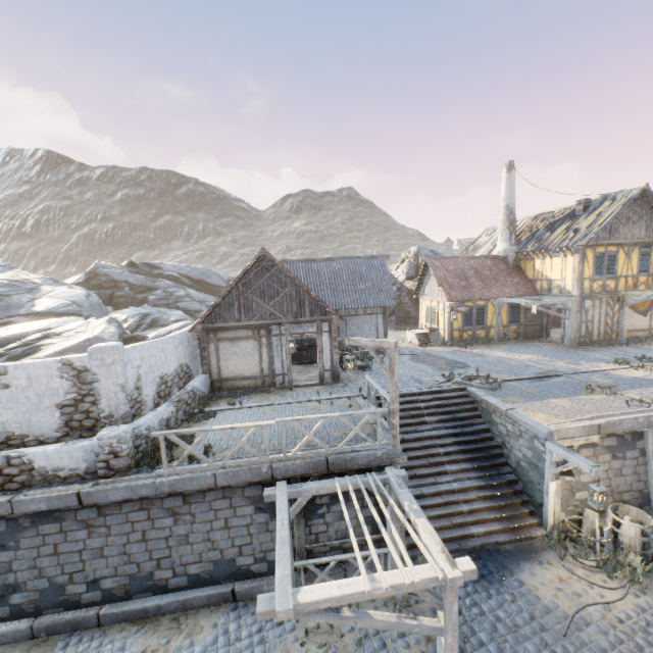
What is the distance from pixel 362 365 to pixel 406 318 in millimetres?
14850

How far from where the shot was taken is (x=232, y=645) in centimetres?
730

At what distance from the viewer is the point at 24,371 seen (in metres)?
8.46

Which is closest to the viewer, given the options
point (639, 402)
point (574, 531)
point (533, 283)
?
point (574, 531)

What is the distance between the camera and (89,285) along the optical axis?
2767 cm

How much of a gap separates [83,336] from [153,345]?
515 centimetres

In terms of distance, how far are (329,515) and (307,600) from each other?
12.5 feet

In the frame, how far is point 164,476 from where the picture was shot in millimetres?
8109

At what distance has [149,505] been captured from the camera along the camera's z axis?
8.22 meters

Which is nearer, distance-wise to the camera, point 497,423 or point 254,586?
point 254,586

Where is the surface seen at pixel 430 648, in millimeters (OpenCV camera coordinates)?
(2231, 6936, 7035)

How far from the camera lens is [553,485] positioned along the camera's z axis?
31.4ft

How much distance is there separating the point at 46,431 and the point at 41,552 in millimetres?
2851

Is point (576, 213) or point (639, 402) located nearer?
point (639, 402)

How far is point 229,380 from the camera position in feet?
46.1

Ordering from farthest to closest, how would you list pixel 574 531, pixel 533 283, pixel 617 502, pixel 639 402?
pixel 533 283 > pixel 639 402 > pixel 617 502 > pixel 574 531

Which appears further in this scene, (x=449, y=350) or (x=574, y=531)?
(x=449, y=350)

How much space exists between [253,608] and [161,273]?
2883 cm

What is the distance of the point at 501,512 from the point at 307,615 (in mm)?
7644

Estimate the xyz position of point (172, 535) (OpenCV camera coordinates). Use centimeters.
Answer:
(-389, 528, 827)

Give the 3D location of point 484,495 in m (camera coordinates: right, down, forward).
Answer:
(5.05, 5.41, 10.45)

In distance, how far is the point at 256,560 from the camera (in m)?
8.52

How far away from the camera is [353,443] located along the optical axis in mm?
9250
